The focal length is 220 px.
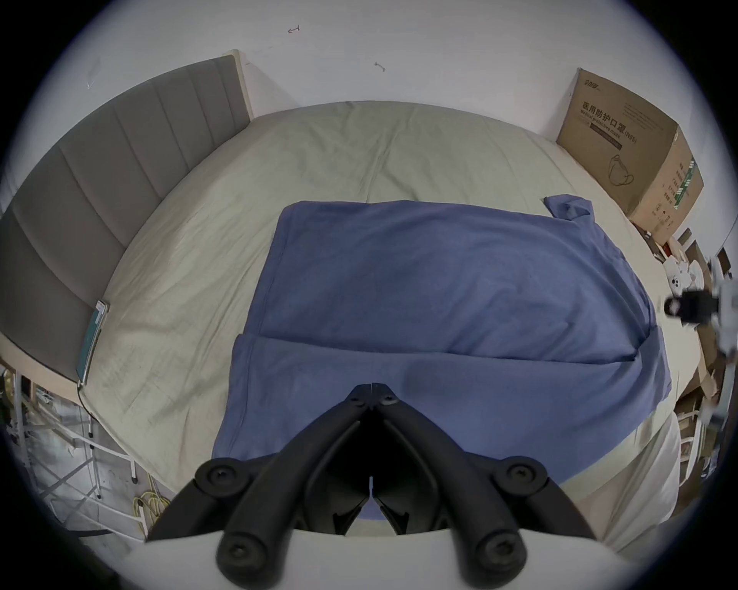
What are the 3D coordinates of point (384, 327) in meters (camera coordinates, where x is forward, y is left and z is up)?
(0.182, -0.013, -0.026)

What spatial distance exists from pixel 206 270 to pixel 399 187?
29.2 cm

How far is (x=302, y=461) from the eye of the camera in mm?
52

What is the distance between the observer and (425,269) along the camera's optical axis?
0.210 meters

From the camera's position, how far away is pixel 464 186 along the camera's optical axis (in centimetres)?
30.7

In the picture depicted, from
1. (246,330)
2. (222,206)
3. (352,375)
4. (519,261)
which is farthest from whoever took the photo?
(222,206)

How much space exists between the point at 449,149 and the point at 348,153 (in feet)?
0.713

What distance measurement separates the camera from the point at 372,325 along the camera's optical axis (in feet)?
0.605

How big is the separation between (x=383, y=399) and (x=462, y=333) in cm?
11.2

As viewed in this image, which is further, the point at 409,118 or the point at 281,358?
the point at 409,118

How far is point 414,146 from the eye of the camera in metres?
0.384

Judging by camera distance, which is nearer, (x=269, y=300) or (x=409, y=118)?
(x=269, y=300)

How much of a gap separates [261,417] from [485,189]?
0.425 metres

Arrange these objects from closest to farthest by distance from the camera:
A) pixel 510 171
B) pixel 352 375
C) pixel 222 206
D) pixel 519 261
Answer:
pixel 352 375, pixel 519 261, pixel 222 206, pixel 510 171

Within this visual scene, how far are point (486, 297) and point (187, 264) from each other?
0.374m

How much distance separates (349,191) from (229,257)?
0.621ft

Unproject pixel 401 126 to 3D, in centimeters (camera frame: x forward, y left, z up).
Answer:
(46.1, -8.4, 44.7)

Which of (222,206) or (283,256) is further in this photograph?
(222,206)

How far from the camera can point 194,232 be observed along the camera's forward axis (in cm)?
27.0

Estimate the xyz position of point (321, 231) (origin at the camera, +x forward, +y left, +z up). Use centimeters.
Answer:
(24.6, 5.6, 7.6)

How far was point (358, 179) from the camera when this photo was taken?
31.1 cm

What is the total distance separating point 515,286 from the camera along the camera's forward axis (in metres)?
0.198

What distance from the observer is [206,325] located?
0.191 m
